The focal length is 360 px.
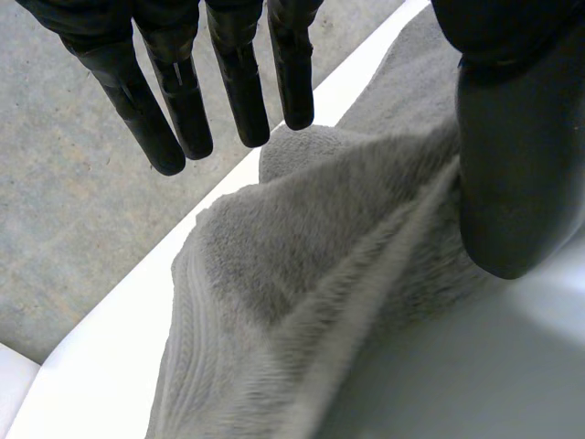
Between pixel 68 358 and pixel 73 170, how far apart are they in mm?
284

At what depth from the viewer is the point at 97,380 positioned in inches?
16.00

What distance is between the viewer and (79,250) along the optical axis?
0.59 metres

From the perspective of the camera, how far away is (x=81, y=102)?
0.55 m

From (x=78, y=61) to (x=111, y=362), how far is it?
1.450 feet

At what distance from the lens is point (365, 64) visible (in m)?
0.60

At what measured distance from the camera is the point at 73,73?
1.773ft

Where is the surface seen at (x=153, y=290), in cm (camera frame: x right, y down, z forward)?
(-19.3, 9.3, 49.1)

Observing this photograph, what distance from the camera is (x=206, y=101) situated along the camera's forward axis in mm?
622

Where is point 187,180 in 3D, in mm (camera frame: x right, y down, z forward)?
(-186, -74, 631)

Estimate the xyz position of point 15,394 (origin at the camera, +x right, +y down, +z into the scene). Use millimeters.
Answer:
(-387, 239, 495)

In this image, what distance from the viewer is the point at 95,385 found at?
0.40 m

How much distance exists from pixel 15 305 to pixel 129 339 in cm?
27.8

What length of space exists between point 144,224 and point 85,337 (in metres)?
0.20

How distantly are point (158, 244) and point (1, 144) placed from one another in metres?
0.27

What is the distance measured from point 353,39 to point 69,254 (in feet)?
2.13

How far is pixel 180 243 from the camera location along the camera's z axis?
0.55 meters

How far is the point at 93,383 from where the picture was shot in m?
0.41
